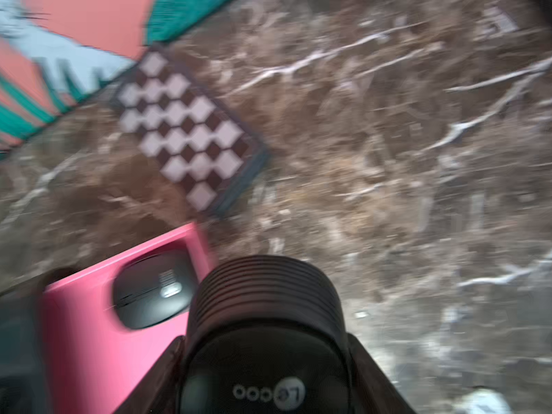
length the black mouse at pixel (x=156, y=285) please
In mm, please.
81

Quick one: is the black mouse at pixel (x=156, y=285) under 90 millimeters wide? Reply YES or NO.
YES

